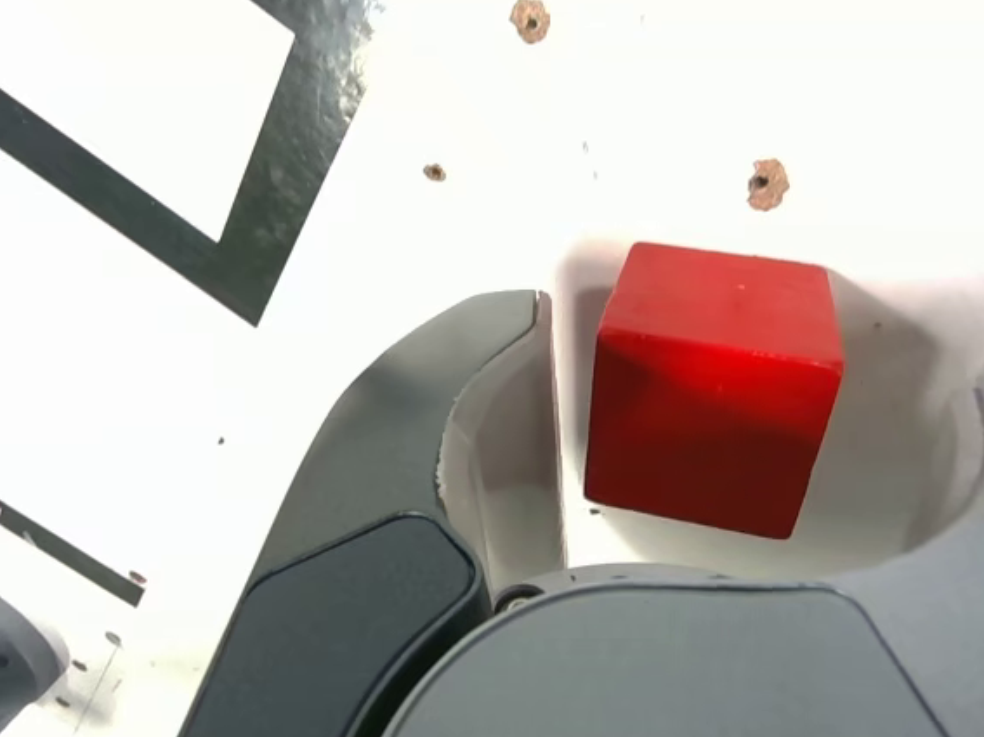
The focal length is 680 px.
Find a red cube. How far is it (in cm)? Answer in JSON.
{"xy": [717, 373], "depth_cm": 11.0}
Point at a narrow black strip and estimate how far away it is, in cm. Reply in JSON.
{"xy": [47, 538], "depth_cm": 28.3}
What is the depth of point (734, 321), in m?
0.11
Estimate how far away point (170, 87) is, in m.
0.15
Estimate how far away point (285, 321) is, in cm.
18.3
